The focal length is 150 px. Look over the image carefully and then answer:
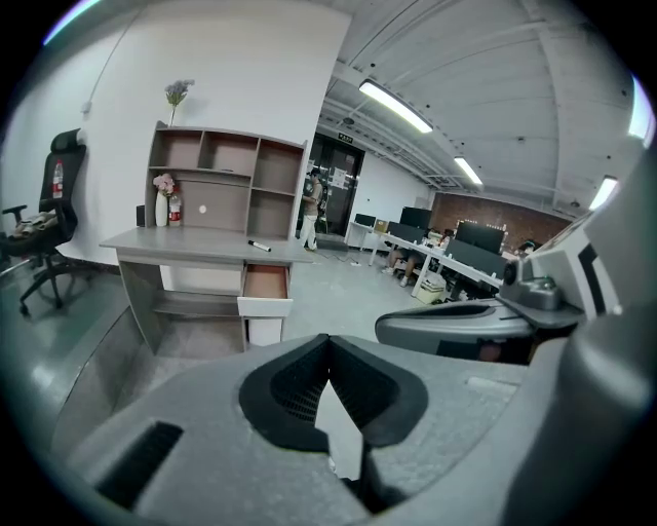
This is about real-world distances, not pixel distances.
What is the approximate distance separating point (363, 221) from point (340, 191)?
3.616 feet

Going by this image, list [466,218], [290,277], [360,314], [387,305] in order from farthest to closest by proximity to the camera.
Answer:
[466,218] > [387,305] > [360,314] > [290,277]

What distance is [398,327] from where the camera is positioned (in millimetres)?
97

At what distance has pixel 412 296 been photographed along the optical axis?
7.323ft

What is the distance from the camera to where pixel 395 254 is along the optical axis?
2.865 meters

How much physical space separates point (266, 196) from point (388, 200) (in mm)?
4344

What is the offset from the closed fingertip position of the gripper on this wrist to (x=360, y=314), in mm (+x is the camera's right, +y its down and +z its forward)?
(325, 509, 1439)

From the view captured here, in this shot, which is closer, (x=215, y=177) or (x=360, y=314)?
(x=215, y=177)

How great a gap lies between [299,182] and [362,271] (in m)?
2.208

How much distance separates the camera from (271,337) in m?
0.835

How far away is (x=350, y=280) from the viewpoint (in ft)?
7.516

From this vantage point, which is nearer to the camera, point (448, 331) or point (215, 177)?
point (448, 331)

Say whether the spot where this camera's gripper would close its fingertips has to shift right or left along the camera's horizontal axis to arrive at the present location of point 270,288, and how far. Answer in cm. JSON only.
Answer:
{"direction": "left", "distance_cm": 26.6}

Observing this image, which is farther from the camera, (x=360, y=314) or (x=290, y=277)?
(x=360, y=314)

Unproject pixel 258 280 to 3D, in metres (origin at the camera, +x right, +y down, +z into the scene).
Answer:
(-0.317, 0.089, 0.654)

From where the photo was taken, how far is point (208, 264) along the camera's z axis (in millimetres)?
539

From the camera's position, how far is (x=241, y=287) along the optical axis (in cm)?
54.6

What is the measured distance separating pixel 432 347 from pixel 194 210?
3.814 ft

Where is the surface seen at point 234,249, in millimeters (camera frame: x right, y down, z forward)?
(-401, -51, 598)

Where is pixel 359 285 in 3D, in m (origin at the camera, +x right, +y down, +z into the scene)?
(0.450, 0.351, 2.217)

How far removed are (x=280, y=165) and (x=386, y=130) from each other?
2988mm

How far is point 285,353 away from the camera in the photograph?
74mm

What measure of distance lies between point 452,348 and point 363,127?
407.1cm

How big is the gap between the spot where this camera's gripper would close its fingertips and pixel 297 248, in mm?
734

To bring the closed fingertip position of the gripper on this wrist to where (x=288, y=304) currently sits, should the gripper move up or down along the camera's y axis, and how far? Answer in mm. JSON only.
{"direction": "down", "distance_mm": 111}

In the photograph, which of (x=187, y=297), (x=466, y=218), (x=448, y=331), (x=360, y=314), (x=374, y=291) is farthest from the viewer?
(x=466, y=218)

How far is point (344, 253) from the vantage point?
12.117ft
